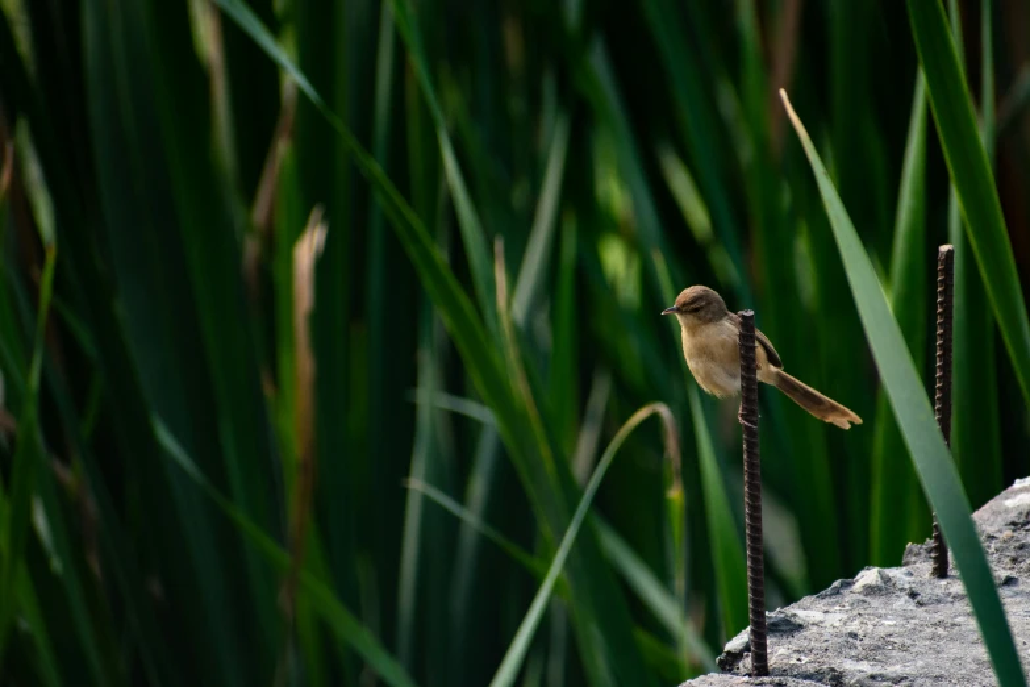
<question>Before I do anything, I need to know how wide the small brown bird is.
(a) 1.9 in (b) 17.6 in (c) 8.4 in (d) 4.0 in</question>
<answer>a</answer>
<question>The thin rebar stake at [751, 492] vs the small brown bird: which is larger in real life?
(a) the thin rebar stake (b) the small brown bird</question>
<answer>a</answer>
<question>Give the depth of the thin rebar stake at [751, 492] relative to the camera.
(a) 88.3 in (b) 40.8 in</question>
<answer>b</answer>
